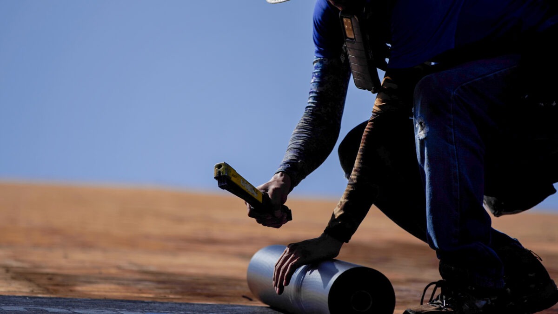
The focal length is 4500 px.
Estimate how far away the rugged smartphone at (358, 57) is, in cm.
1015.4
